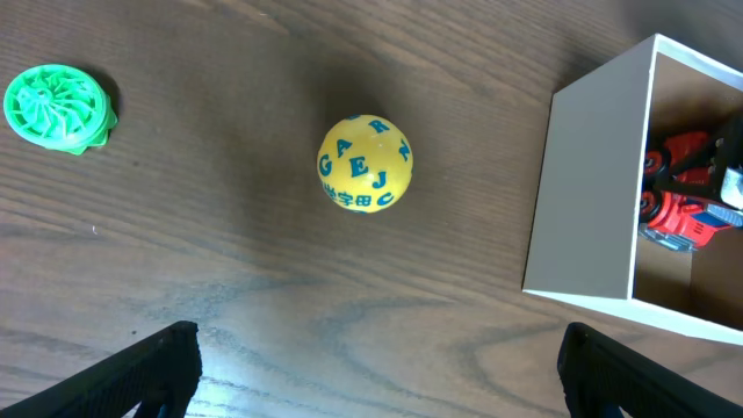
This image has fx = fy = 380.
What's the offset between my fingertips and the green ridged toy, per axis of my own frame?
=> 18.9 centimeters left, 2.7 centimeters up, 15.6 centimeters forward
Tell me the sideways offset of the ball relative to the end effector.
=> 0.5 centimeters left
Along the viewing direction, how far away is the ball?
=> 23.1 centimeters
